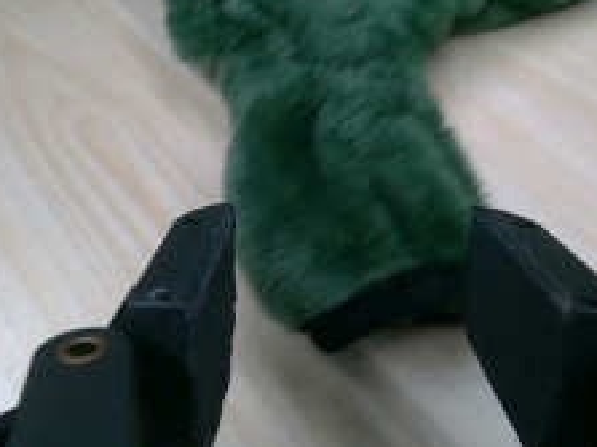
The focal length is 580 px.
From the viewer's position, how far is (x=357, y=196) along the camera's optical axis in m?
0.130

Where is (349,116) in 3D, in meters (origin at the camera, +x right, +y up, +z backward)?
(0.013, 0.027, -0.144)

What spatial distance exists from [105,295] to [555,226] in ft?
0.392

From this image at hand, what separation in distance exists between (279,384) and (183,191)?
0.062m

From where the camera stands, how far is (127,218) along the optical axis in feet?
0.536

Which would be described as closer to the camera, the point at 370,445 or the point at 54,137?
the point at 370,445

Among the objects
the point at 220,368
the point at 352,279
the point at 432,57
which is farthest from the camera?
the point at 432,57

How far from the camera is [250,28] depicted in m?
0.165

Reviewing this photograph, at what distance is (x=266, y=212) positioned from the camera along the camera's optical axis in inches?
4.85

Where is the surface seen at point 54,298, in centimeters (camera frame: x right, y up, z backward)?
(-6.4, -2.0, -15.3)

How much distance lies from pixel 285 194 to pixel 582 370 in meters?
0.072

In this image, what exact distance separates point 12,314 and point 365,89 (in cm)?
10.9

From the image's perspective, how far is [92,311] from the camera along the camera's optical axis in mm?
150

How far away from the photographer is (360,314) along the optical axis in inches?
4.93

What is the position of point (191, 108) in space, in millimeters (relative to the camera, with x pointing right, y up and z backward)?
(-34, 36, -182)

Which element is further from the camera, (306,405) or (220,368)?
(306,405)

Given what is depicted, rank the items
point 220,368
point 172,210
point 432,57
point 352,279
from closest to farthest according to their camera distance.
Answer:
point 220,368 < point 352,279 < point 172,210 < point 432,57

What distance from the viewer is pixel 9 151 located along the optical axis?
0.179m

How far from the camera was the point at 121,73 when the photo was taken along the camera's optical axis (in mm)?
192

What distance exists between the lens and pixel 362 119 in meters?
0.143

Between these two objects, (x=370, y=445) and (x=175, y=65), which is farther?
(x=175, y=65)

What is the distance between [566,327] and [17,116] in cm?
17.6

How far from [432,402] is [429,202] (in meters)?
0.046
